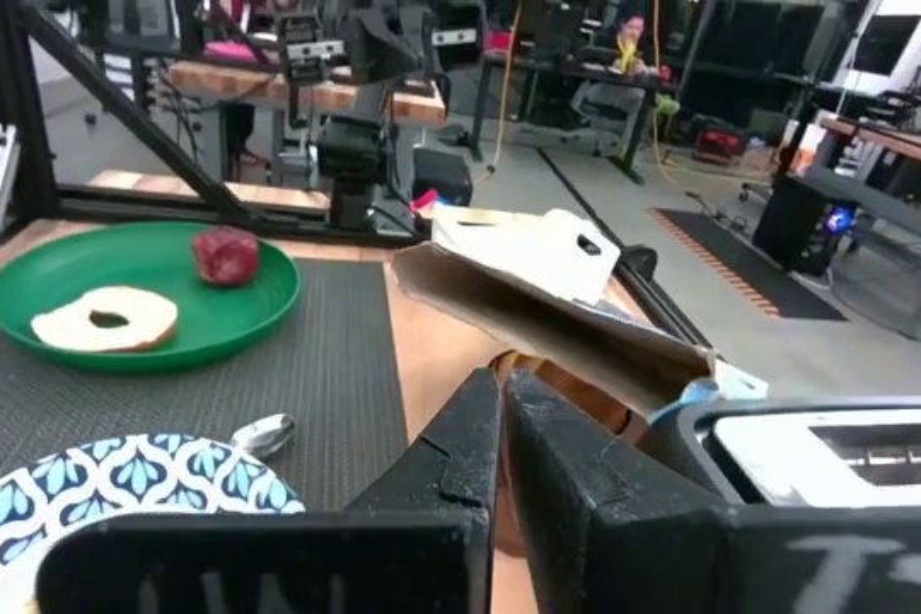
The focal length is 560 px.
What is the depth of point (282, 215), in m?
0.759
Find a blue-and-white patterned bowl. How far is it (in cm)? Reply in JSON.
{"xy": [152, 474], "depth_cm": 32.9}
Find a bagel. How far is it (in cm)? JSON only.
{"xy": [65, 330], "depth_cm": 45.4}
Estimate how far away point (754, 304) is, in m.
2.705
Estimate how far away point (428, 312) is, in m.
0.605
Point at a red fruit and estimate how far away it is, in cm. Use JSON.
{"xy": [225, 246], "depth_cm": 57.0}
